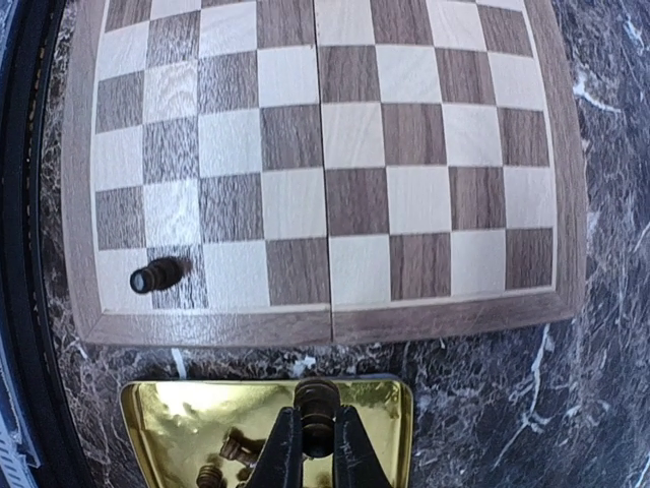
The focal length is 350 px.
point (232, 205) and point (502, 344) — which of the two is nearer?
point (232, 205)

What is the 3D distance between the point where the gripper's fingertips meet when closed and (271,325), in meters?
0.070

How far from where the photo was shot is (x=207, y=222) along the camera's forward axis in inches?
6.10

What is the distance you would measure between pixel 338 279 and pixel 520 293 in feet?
0.308

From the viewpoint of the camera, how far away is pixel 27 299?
182 millimetres

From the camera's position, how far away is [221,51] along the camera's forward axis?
14.8 cm

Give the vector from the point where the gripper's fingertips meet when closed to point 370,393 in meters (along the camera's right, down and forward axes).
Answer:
(0.031, 0.035, 0.096)

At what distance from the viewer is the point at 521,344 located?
191mm

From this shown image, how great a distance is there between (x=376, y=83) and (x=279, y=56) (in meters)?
0.047

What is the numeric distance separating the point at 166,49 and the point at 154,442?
23.6cm

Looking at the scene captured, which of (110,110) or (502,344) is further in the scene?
(502,344)

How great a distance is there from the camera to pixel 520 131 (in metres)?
0.148

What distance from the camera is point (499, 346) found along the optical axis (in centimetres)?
19.1

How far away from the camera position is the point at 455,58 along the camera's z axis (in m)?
0.146

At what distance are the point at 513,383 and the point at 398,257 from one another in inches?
5.25

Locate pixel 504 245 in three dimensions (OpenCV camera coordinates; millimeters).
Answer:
(92, 0, 153)

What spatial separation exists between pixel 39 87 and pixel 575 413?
46.3 cm

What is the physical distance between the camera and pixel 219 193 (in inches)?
6.06

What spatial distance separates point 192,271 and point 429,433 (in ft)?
0.575

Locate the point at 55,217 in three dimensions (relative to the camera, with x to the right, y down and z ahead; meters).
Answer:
(-0.165, -0.018, 0.178)

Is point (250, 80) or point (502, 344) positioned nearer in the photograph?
point (250, 80)

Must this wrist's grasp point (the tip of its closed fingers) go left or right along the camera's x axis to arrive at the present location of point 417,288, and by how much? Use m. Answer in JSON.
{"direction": "right", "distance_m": 0.047}

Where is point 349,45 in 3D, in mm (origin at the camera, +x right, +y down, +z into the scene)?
(16, -95, 147)

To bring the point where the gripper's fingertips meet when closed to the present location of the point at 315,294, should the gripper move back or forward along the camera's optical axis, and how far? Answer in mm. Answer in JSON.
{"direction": "forward", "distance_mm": 64}

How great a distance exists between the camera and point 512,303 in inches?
6.11
